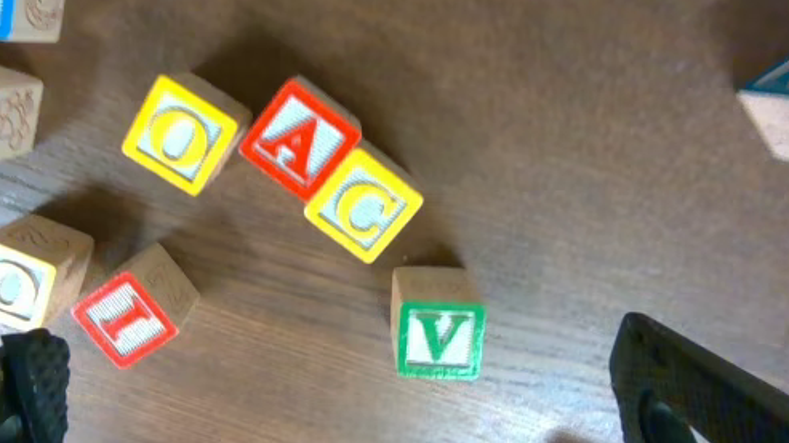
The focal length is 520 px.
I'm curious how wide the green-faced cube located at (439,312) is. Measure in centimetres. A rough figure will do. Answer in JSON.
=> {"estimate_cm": 3}
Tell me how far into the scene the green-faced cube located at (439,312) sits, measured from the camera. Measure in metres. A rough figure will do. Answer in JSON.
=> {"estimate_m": 0.18}
